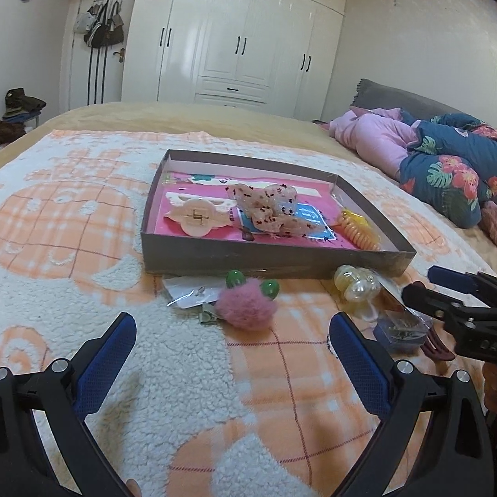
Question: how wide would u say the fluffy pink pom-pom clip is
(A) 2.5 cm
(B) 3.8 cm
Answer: B

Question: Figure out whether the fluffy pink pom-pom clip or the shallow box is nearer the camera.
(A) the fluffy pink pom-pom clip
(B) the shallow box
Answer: A

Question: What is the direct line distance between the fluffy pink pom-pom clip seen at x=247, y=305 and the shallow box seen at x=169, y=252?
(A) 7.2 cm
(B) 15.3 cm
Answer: A

